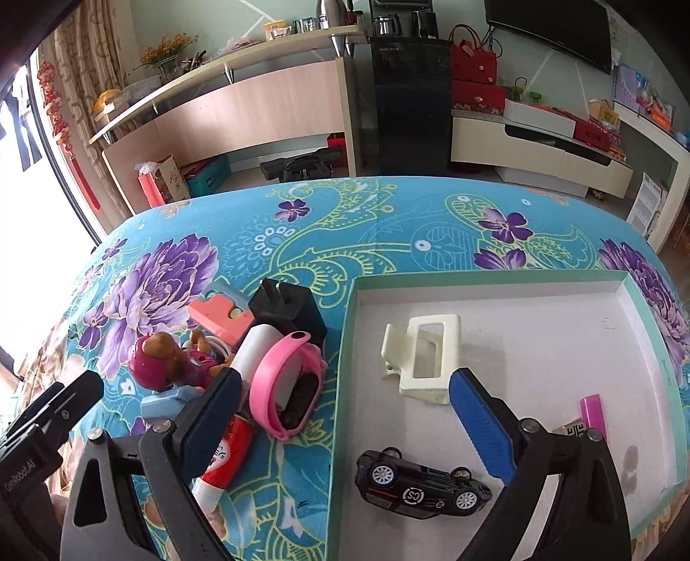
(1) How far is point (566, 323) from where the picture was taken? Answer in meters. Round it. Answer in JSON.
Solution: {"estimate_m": 0.16}
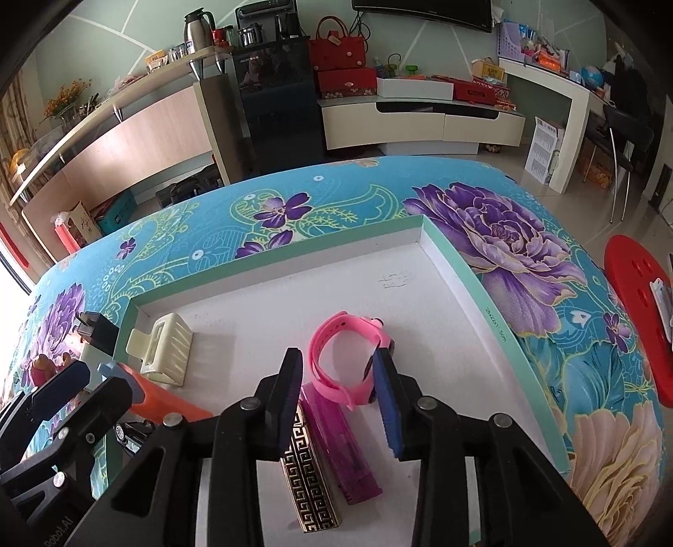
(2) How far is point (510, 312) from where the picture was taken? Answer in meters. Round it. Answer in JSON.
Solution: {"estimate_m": 0.17}
